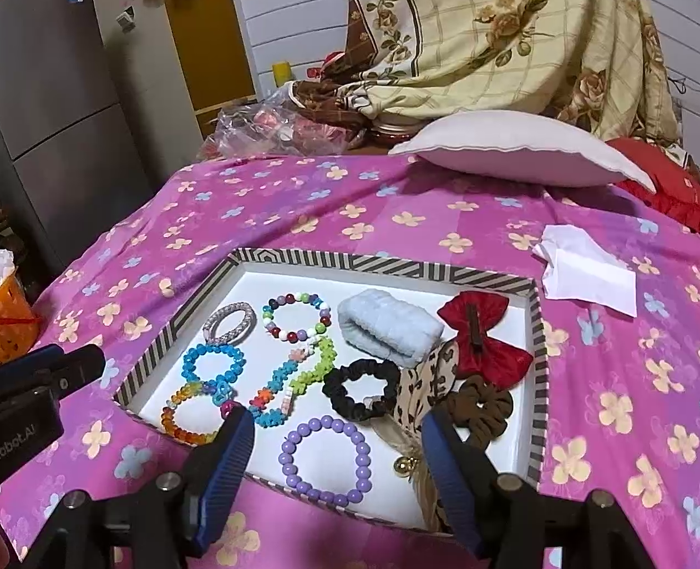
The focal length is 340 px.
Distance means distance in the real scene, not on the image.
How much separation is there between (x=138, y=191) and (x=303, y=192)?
1.108 meters

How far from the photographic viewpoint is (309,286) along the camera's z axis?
370mm

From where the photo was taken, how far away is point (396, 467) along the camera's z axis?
200 mm

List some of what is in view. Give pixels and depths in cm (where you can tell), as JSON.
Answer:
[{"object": "purple bracelet", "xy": [325, 459]}, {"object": "pillow", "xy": [516, 149], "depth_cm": 41.8}, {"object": "red bow", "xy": [483, 341], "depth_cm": 25.8}, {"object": "black scrunchie", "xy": [361, 387], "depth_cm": 26.1}, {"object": "brown scrunchie", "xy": [480, 410], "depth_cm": 20.4}]

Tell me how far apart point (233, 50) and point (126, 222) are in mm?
854

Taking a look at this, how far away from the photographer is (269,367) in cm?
29.0

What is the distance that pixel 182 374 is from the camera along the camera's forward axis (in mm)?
287

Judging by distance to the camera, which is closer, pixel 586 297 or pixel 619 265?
pixel 586 297

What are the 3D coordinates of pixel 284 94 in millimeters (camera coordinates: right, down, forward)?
(-183, -569, 884)

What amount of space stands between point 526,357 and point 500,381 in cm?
3.1

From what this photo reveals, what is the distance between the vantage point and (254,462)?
0.717 ft

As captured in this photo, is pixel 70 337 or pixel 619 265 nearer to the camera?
pixel 619 265

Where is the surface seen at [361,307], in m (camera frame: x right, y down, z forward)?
(0.009, 0.018, 0.273)

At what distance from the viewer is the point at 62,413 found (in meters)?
0.264

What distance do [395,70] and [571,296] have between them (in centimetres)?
82.8

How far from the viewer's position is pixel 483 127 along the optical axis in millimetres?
454

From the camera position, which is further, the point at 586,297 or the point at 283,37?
the point at 283,37

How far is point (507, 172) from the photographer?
477 mm
